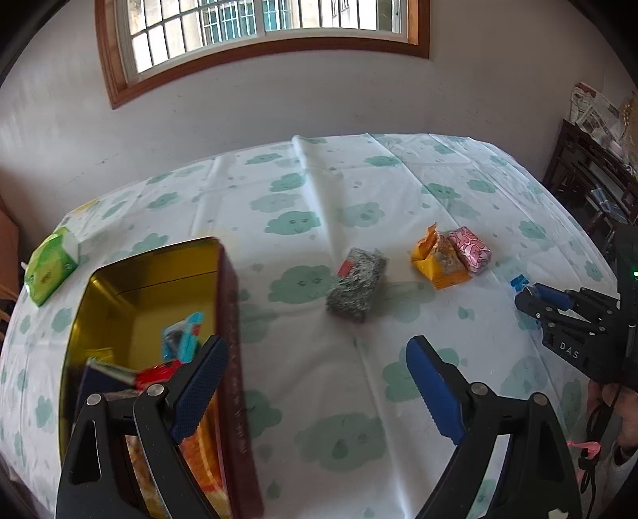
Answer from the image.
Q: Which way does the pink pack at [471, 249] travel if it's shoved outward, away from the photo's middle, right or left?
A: right
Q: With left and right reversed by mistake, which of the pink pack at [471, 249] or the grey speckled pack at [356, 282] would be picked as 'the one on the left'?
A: the pink pack
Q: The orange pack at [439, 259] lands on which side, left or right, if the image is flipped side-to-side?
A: left
